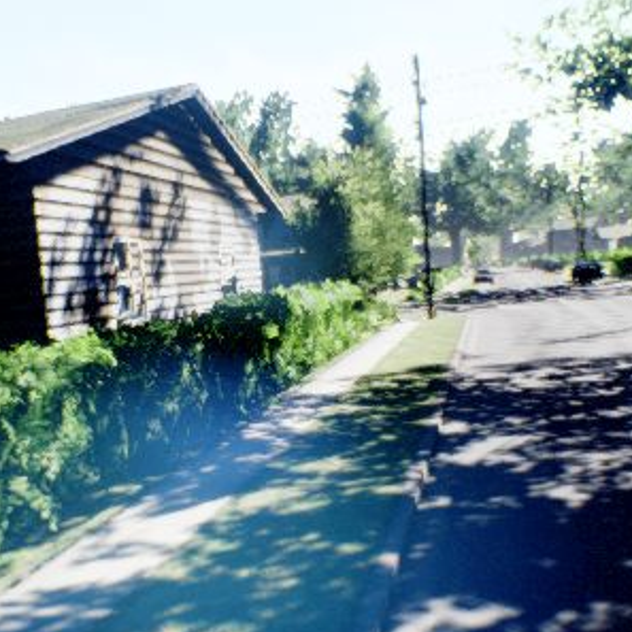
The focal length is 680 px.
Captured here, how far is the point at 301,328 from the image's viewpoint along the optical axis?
16.8 metres

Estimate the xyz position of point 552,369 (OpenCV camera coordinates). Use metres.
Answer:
(5.32, 1.26, 16.53)

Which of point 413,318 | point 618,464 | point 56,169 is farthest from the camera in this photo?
point 413,318

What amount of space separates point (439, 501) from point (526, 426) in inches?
149

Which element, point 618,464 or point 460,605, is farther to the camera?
point 618,464

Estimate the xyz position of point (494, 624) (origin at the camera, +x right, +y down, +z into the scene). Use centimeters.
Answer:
(128, 228, 515)

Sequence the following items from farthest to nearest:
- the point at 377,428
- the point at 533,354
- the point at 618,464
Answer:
the point at 533,354 > the point at 377,428 > the point at 618,464

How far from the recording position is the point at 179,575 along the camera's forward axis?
19.2 feet

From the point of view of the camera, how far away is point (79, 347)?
7.85 m

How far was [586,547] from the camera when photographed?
6.46 m

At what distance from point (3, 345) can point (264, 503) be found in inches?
196

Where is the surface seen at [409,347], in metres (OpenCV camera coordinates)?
(2.76, 1.03, 21.67)

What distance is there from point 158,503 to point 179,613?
2823mm

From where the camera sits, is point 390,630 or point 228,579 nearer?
point 390,630

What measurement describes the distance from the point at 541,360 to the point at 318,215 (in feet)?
29.0

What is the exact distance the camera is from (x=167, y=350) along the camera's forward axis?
998 centimetres

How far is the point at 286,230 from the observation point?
6176 centimetres

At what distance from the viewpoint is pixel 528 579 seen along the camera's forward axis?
5.85 metres

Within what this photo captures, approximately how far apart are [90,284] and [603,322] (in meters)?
20.9

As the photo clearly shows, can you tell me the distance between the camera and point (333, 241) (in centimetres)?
2296

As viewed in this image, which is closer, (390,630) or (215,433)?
(390,630)

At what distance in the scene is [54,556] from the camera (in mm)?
6380

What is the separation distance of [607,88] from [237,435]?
5483cm
